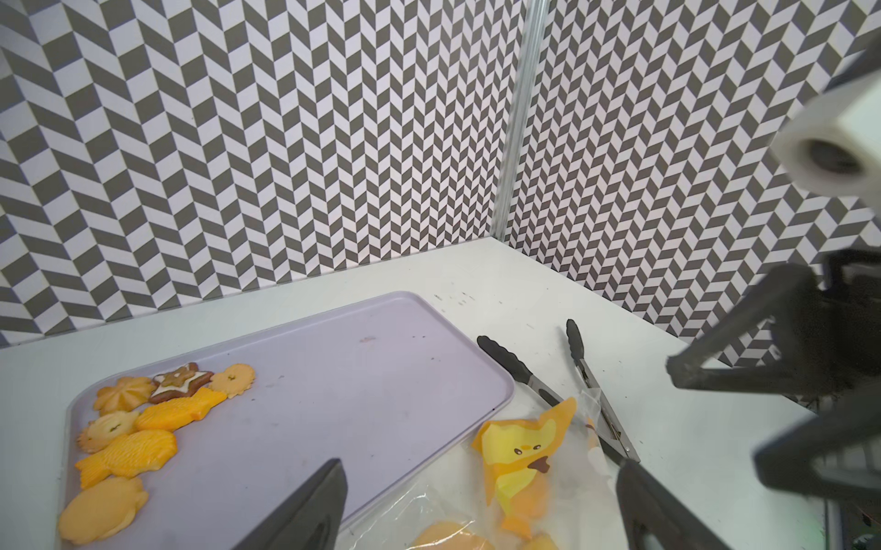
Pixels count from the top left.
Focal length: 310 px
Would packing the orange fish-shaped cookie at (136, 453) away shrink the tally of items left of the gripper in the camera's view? Yes
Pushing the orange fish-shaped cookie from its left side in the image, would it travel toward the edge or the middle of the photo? The middle
